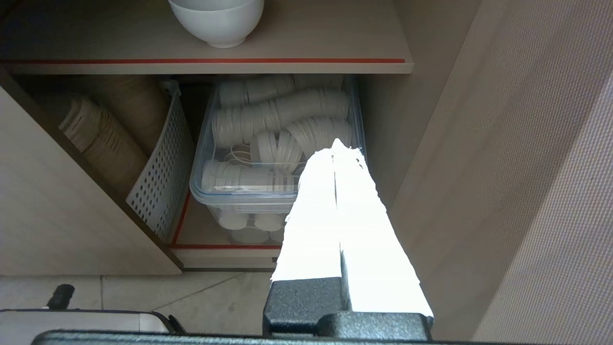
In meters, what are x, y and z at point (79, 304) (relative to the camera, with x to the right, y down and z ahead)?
(-0.513, 0.292, 0.682)

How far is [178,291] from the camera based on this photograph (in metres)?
0.70

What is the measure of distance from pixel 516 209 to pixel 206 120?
530 millimetres

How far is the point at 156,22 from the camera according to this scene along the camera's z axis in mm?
433

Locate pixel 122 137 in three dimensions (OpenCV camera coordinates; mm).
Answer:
(-328, -64, 539)

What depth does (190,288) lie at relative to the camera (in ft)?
2.31

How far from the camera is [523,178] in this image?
0.20 meters

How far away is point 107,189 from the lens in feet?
1.33

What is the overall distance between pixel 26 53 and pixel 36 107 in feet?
0.50

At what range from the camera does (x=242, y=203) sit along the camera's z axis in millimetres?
502

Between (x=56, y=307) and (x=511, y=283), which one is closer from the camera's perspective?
(x=511, y=283)

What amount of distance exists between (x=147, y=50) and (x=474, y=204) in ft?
1.37

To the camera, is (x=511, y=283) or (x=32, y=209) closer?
(x=511, y=283)

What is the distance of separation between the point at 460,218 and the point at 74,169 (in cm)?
42.3

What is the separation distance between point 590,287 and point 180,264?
0.66 m

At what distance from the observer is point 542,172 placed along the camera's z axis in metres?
0.18

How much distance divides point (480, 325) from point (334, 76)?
0.56 m

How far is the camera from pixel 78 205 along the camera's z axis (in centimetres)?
42.2

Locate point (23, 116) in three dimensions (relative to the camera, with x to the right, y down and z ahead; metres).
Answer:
(-0.271, -0.054, 0.290)

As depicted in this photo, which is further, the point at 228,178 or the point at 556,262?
the point at 228,178

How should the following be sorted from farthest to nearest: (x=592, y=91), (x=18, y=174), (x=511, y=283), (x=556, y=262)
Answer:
(x=18, y=174)
(x=511, y=283)
(x=556, y=262)
(x=592, y=91)

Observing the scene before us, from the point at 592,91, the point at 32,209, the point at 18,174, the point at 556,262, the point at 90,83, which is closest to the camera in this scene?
the point at 592,91

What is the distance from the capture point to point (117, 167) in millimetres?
528
